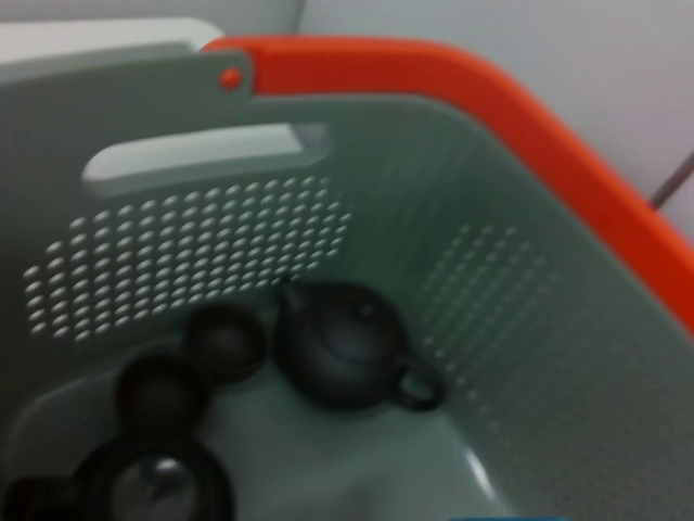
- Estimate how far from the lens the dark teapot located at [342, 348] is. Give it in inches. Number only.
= 14.4
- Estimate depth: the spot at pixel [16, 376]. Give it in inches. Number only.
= 12.6
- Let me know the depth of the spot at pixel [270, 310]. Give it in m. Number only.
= 0.408
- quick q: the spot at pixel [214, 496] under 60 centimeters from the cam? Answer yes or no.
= yes
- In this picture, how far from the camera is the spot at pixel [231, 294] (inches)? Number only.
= 15.0
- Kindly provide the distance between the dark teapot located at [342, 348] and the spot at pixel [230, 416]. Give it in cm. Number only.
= 7.2
